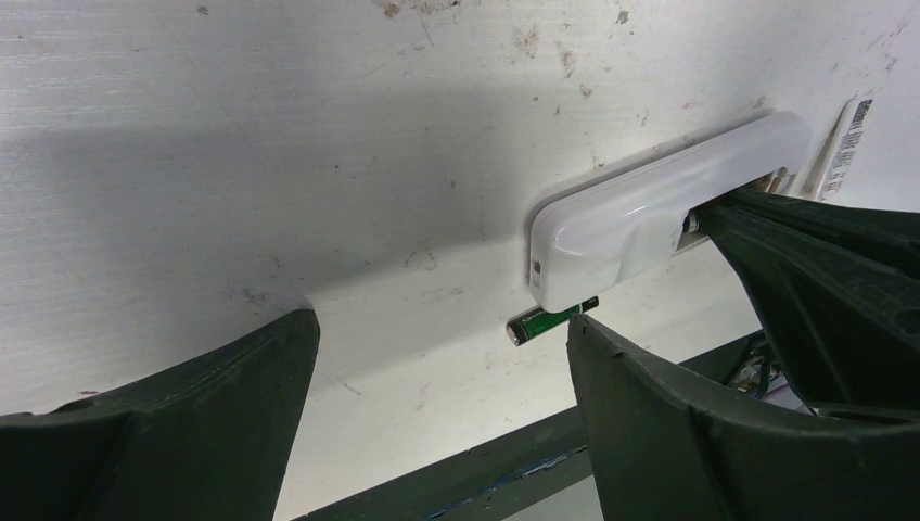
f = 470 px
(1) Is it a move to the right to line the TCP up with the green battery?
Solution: yep
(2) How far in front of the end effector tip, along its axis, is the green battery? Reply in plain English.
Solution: Only counting the approach direction, the green battery is forward of the fingertip plane by 1.2 inches.
